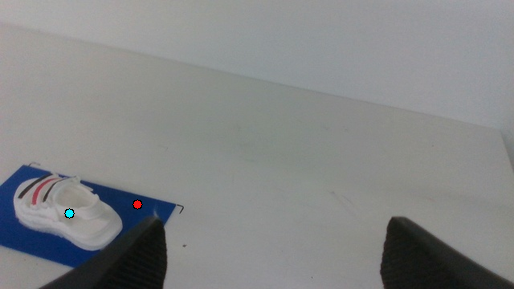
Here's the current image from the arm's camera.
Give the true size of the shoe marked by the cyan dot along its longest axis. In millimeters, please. 118
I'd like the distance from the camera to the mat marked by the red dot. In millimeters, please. 409
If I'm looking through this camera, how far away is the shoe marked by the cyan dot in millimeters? 352
